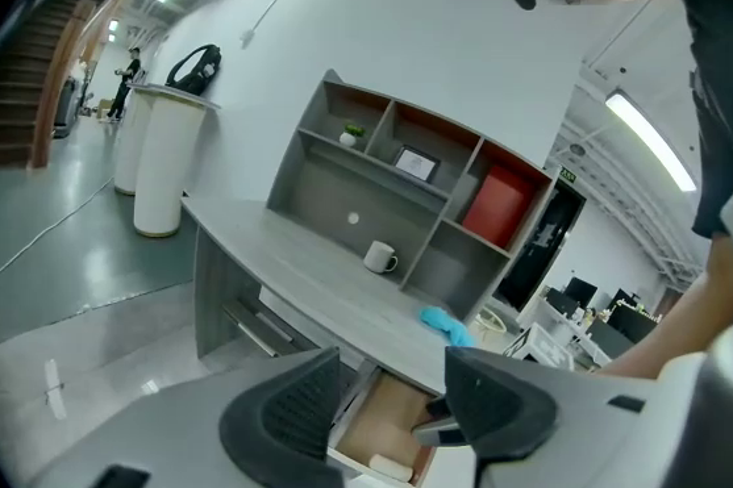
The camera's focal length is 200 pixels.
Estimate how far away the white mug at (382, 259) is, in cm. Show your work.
Real size ≈ 12.4 cm
Endpoints: (367, 252), (397, 266)
Size in pixels = √((397 - 367)² + (266 - 252)²) = 33 px
Depth = focal length · real size / size in pixels = 200 · 12.4 / 33 = 75.2 cm
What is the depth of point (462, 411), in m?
0.074
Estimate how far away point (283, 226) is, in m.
0.651
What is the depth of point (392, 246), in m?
0.780
